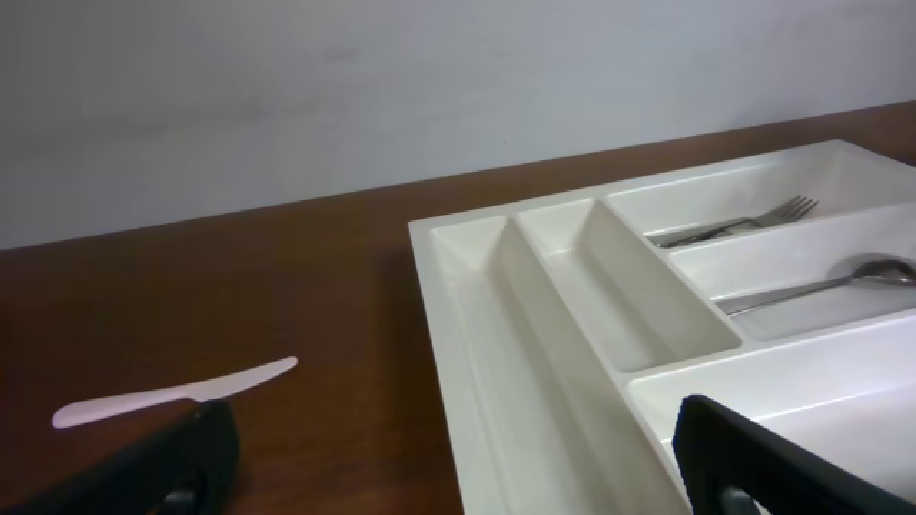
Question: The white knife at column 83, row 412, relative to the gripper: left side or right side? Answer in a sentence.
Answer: For alignment with the white knife at column 83, row 412, the direction of travel is left.

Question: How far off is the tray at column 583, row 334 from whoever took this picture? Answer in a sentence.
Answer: The distance between the lens and the tray at column 583, row 334 is 10.9 in.

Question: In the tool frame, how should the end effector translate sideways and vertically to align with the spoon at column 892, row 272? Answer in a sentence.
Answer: The sideways and vertical offset from the gripper's axis to the spoon at column 892, row 272 is 12.8 in to the right and 3.5 in down.

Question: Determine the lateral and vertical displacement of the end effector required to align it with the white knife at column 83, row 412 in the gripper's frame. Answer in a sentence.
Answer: To center the white knife at column 83, row 412 on the tool axis, the gripper moves 10.8 in to the left and 7.0 in down.

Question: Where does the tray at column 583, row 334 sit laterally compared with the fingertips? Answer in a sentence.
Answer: To line the gripper up with the tray at column 583, row 334, it needs to move 2.9 in to the right.

